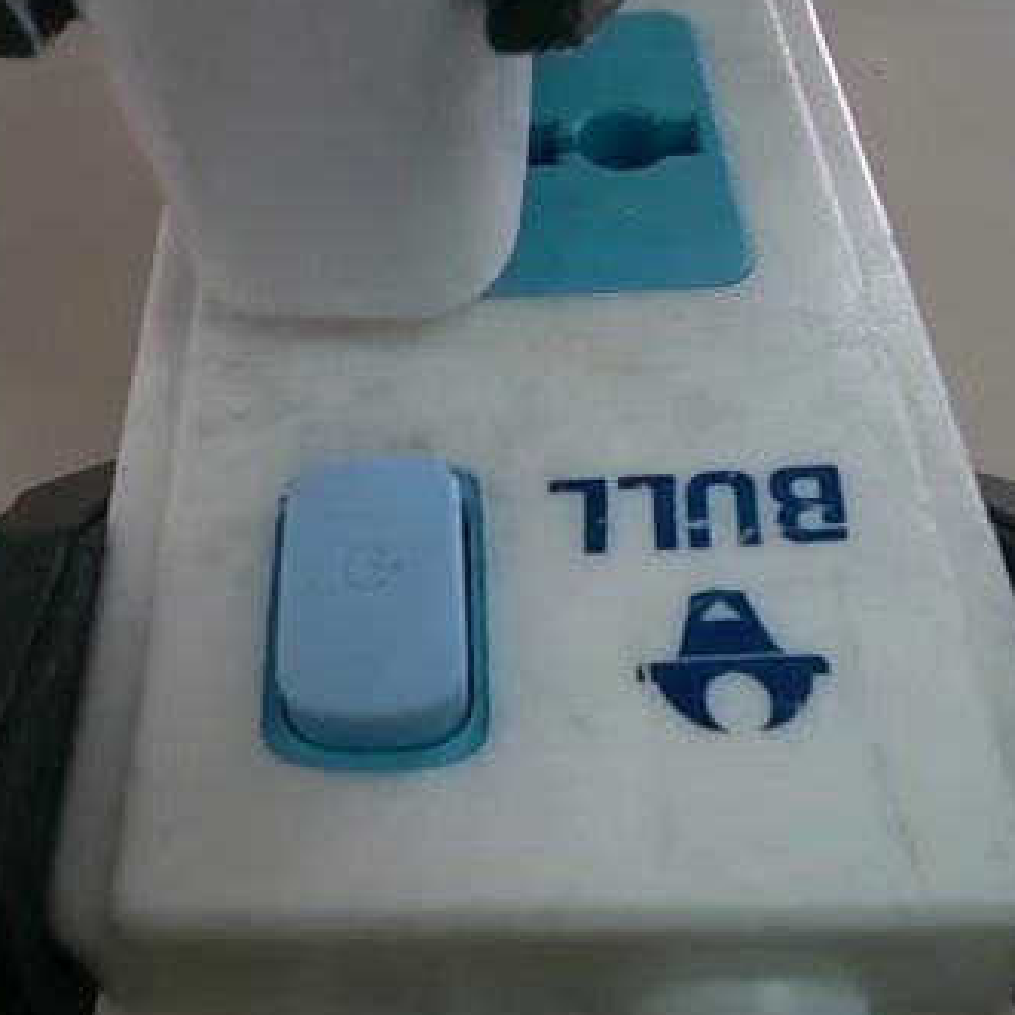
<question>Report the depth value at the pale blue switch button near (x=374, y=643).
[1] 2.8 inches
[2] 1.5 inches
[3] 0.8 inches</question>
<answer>[1]</answer>
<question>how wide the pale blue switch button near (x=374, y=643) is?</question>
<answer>0.5 inches</answer>
